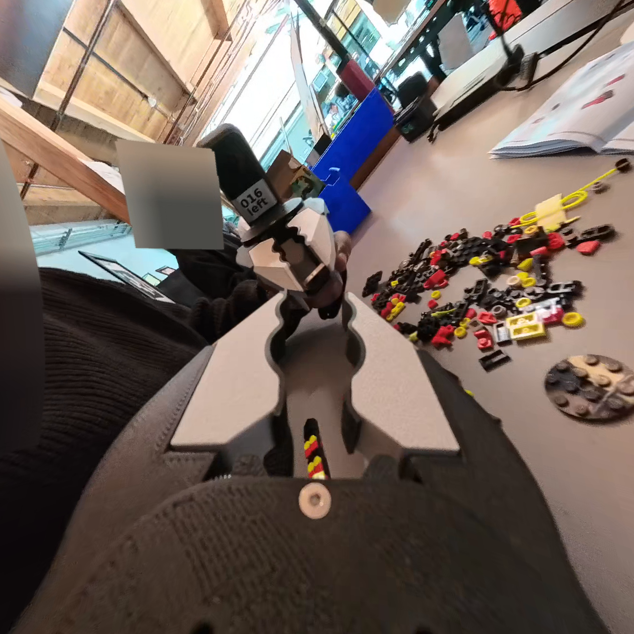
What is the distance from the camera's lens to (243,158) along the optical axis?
238 mm

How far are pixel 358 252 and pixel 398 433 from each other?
44.2cm

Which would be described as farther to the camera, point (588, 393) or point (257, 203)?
point (257, 203)

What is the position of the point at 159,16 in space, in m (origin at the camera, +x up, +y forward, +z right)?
(4.044, 3.574, -2.114)

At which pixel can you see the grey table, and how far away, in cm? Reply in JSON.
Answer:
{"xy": [446, 178], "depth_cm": 36.8}

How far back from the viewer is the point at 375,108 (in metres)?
0.738

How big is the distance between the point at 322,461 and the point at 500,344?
16.8cm

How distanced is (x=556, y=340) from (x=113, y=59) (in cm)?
533.0

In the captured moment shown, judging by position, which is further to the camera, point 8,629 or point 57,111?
point 57,111

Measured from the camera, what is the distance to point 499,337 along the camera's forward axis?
0.566 ft

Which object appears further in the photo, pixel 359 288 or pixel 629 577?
pixel 359 288

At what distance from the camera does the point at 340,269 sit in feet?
0.810

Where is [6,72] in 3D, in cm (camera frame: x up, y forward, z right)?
(153.5, 167.3, -195.5)

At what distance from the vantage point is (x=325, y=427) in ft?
0.865

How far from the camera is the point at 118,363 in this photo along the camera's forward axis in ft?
0.863

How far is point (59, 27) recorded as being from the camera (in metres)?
1.613

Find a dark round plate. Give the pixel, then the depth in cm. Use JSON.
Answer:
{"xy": [590, 391], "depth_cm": 12.0}

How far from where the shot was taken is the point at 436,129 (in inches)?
20.56

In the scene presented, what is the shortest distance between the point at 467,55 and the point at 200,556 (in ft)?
12.859
